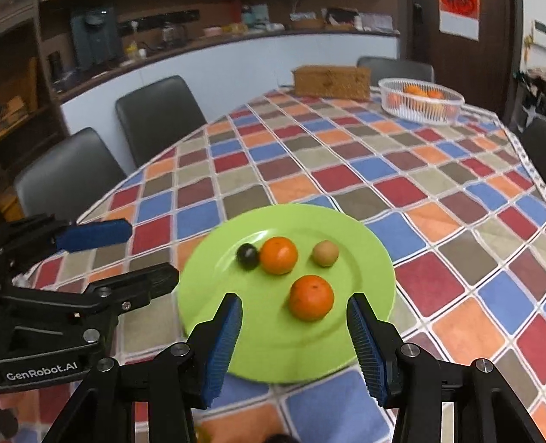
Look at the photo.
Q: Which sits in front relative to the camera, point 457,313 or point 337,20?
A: I'd say point 457,313.
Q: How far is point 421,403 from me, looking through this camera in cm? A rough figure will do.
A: Approximately 5 centimeters.
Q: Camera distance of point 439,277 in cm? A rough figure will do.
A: It's 24 centimeters away.
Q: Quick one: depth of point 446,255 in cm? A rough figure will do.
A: Somewhere near 26 centimeters.
